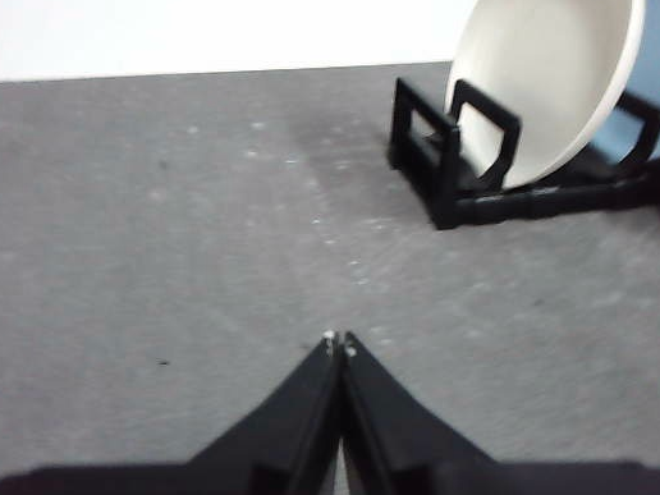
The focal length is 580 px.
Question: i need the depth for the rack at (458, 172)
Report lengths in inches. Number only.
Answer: 17.1

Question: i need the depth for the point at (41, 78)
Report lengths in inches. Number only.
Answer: 26.9

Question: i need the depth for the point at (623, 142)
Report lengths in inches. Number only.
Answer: 18.1

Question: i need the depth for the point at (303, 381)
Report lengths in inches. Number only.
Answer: 4.1

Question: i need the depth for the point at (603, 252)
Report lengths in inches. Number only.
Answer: 15.9

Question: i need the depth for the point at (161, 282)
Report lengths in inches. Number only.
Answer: 14.0

